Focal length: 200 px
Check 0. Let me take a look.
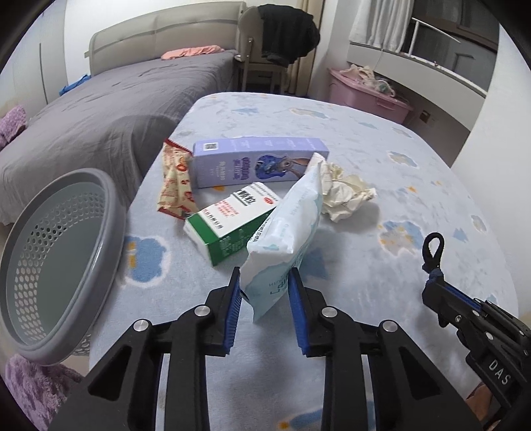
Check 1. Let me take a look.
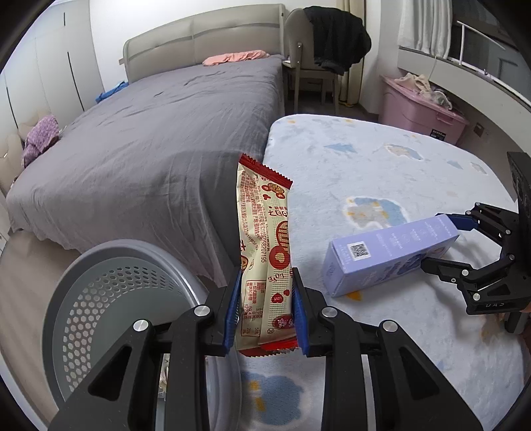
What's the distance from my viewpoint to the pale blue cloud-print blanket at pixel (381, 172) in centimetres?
27.3
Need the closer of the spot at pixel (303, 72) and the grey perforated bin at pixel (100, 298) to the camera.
grey perforated bin at pixel (100, 298)
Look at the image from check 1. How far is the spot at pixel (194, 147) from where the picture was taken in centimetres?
27.5
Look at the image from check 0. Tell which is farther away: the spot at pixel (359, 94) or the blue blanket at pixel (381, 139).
spot at pixel (359, 94)
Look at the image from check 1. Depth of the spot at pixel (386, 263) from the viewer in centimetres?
13.4
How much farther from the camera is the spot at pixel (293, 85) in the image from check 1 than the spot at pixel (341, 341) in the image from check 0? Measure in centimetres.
122.7
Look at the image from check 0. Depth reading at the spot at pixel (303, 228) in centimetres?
10.6
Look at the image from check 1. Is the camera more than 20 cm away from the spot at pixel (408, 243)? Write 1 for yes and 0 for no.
0
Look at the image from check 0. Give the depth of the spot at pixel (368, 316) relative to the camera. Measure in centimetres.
14.6
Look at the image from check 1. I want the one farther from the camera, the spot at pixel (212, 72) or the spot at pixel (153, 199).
spot at pixel (212, 72)
